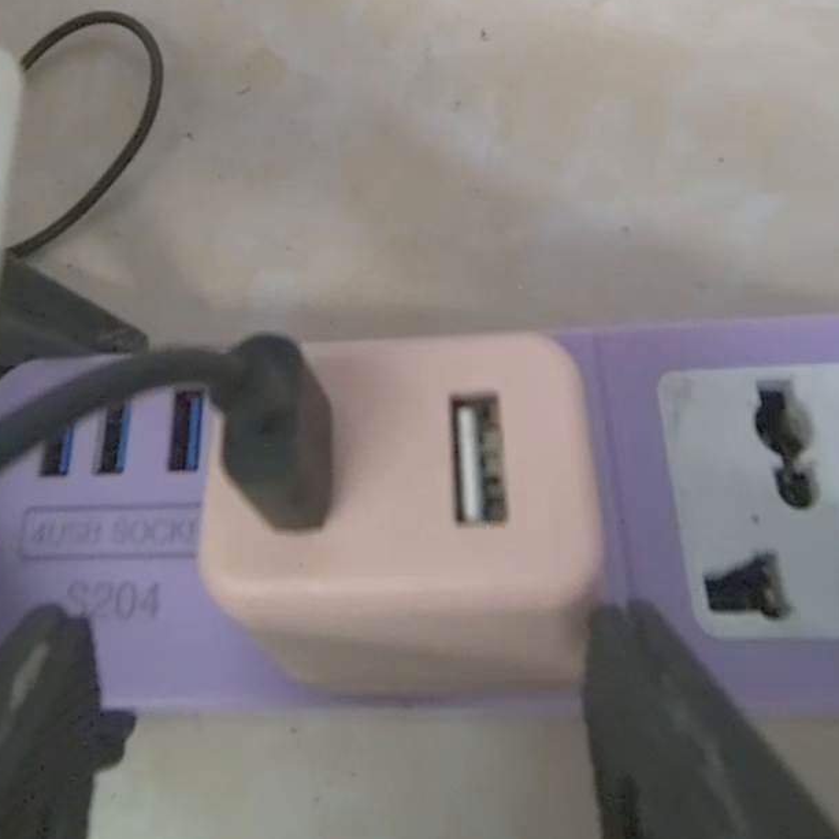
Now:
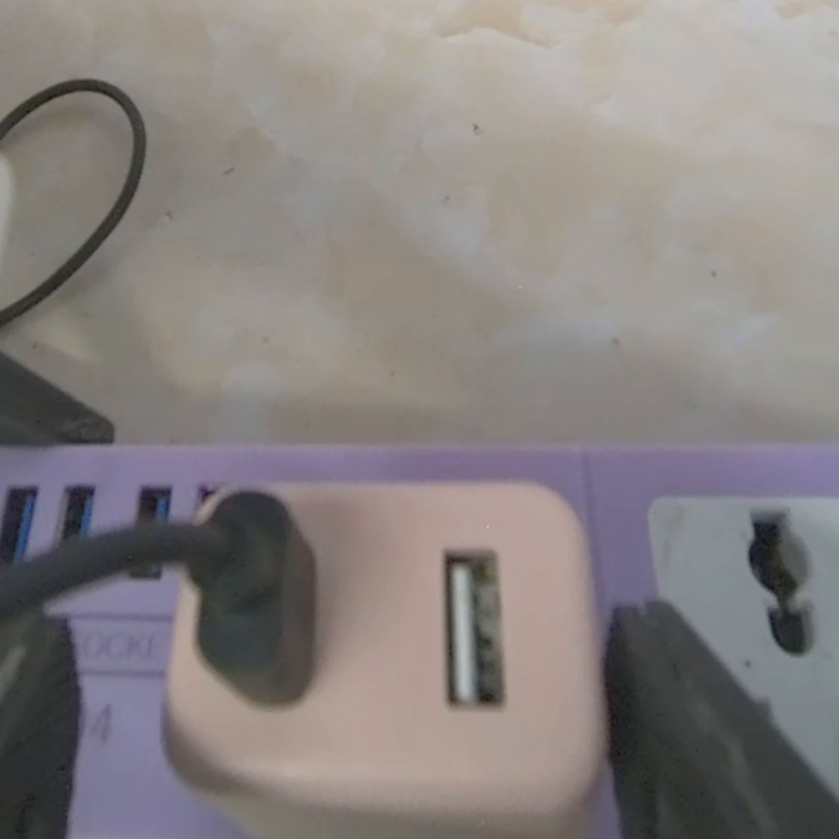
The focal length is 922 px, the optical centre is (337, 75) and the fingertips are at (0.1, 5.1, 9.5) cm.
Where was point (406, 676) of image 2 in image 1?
[417, 501]
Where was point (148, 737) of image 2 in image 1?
[193, 606]
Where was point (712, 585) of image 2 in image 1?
[719, 450]
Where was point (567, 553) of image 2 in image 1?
[567, 394]
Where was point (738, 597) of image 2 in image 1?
[745, 460]
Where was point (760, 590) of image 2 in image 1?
[766, 452]
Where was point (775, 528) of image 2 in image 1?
[781, 395]
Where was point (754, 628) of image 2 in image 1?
[761, 487]
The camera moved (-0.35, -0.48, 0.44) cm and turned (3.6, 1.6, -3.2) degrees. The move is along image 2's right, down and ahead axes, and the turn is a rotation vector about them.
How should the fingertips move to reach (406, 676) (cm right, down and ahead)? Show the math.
Match in image 1: (417, 501)
Lens distortion: small
Without the rotation = (417, 501) rotated by (-3.6, -1.6, 3.2) degrees = (367, 576)
Parallax in y = 576 - 676 = -100 px
Pixels from centre = 576 - 75 = 501 px
Depth = (focal length * move down - pixels from centre * move ahead) / parallax = (922 * (-0.48) - 501 * 0.44) / (-100) = (-442.56 - 220.44) / (-100) = -663 / (-100) = 6.6 cm
Right of the camera ~ 0.5 cm
Down from the camera ~ 4.0 cm
From the fingertips = (right, down, depth) - fingertips = (0.5, 4.0, 6.6) - (0.1, 5.1, 9.5) = (0.4, -1.1, -2.9) cm
Would the fingertips close on that exact spot? no
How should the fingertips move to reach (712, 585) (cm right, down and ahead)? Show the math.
Match in image 1: (719, 450)
Lens distortion: small, but non-square pixels can throw off triangulation
Estimated depth ~ 11.0 cm
Right of the camera ~ 4.5 cm
Down from the camera ~ 5.7 cm
From the fingertips = (right, down, depth) - fingertips = (4.5, 5.7, 11.0) - (0.1, 5.1, 9.5) = (4.4, 0.6, 1.5) cm
Would the fingertips close on that exact spot? maybe
